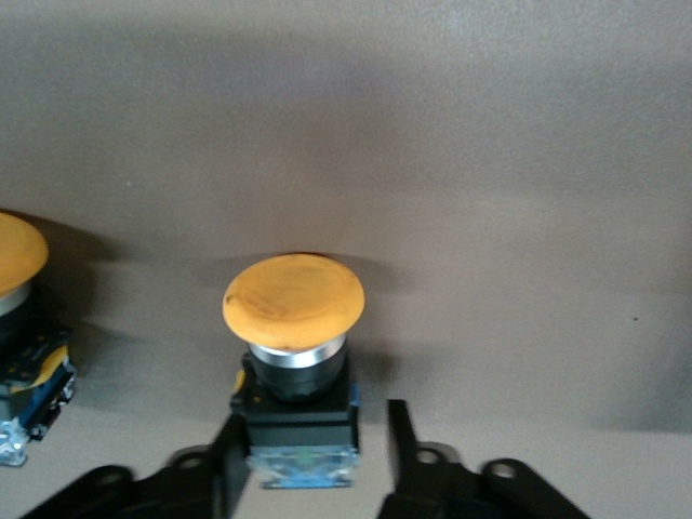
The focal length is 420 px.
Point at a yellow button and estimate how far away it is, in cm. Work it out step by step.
Pixel: (292, 302)
Opposite edges: (223, 302), (363, 302)
Size in pixels = 363 − 223 = 140 px
Real size ≈ 3.8 cm
Depth = focal length × real size / size in pixels = 420 × 3.8 / 140 = 11.4 cm
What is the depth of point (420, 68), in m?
0.106
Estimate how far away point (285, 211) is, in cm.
12.5
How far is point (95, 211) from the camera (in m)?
0.124
